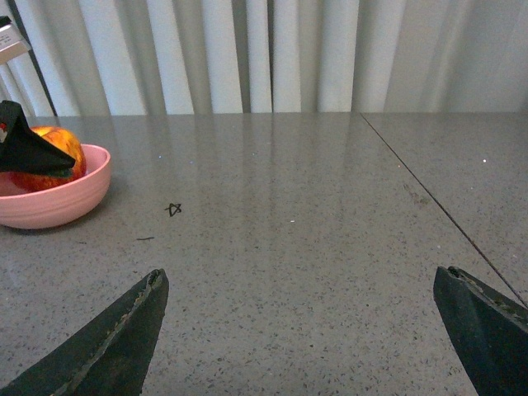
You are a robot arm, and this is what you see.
right shift needed to reach the apple? (yes/no) -> No
Is the bowl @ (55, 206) on the left or right of the gripper as seen in the photo? -> Left
In the direction the gripper is pointing, how far off is the apple? -> 10.1 in
From the fingertips, how far forward (along the gripper axis) is the bowl? -> 7.3 in
